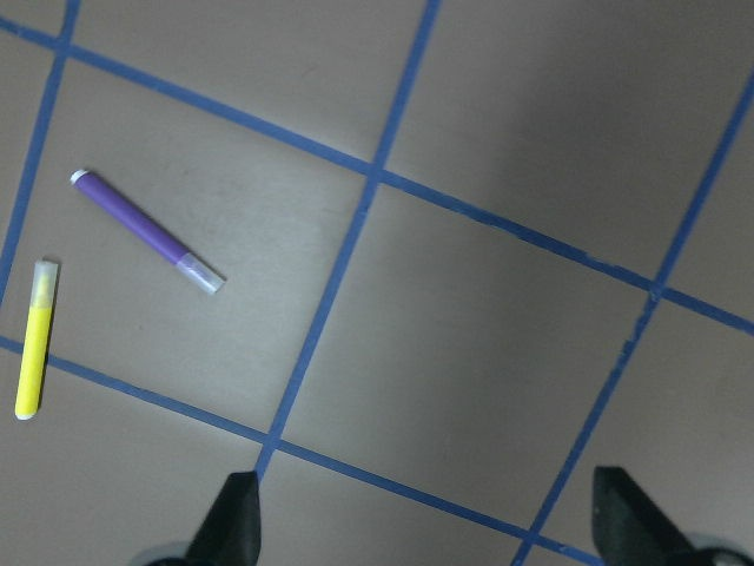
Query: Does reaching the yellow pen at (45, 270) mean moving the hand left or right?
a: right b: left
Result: b
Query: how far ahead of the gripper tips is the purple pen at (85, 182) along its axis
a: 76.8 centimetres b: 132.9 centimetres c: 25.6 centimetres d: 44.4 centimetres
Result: c
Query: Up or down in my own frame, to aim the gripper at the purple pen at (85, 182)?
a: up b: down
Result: a
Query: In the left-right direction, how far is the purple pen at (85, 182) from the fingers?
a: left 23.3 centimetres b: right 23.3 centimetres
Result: a
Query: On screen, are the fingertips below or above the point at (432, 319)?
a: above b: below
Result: b
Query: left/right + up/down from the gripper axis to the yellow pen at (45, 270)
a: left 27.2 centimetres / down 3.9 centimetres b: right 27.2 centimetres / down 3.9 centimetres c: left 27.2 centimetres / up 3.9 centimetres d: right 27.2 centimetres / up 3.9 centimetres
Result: c
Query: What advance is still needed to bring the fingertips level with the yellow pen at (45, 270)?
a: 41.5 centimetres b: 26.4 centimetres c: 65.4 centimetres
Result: b
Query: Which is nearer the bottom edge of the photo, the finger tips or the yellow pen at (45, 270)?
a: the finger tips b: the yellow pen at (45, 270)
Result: a
